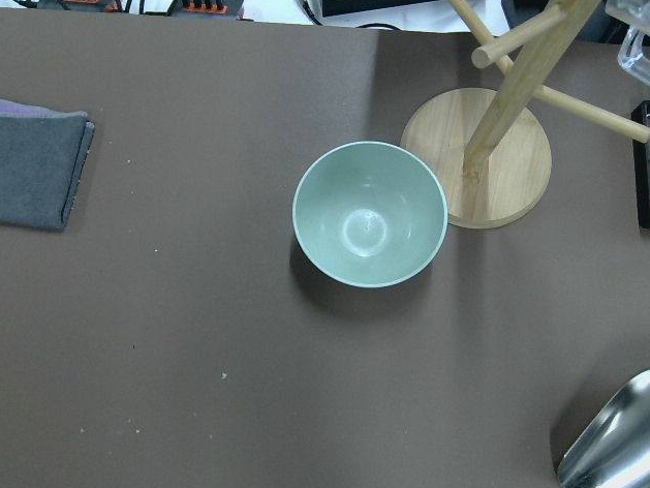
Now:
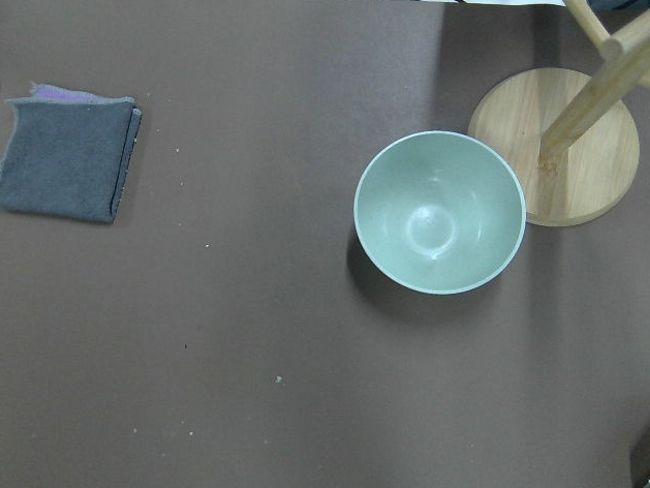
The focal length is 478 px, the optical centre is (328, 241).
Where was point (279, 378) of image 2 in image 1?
[224, 375]
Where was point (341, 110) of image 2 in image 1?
[285, 124]
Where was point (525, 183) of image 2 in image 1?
[451, 189]
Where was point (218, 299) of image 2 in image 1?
[166, 301]
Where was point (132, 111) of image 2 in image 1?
[85, 124]
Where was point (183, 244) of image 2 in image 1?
[133, 249]
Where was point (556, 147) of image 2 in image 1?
[476, 156]
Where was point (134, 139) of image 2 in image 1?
[87, 150]
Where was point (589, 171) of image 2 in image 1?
[507, 178]
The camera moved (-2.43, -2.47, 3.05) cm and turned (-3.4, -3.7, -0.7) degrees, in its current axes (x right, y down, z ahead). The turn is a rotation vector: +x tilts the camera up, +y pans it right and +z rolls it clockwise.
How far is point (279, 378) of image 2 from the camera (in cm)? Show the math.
In image 1: (224, 375)
Lens distortion: small
With the camera's turn undone = (224, 375) rotated by (3.4, 3.7, 0.7) degrees = (256, 342)
Shift in y = 342 - 378 = -36 px
Pixels from centre = 342 - 241 = 101 px
Depth = (focal length × move down - pixels from centre × move ahead) / shift = (478 × (-2.47) - 101 × 3.05) / (-36) = (-1180.66 - 308.05) / (-36) = -1488.71 / (-36) = 41.4 cm
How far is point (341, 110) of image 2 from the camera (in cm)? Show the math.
In image 1: (285, 124)
Lens distortion: small
With the camera's turn undone = (285, 124) rotated by (3.4, 3.7, 0.7) degrees = (317, 94)
Shift in x = 317 - 341 = -24 px
Pixels from centre = 317 - 328 = -11 px
Depth = (focal length × move right - pixels from centre × move ahead) / shift = (478 × (-2.43) - (-11) × 3.05) / (-24) = (-1161.54 - (-33.55)) / (-24) = -1127.99 / (-24) = 47.0 cm
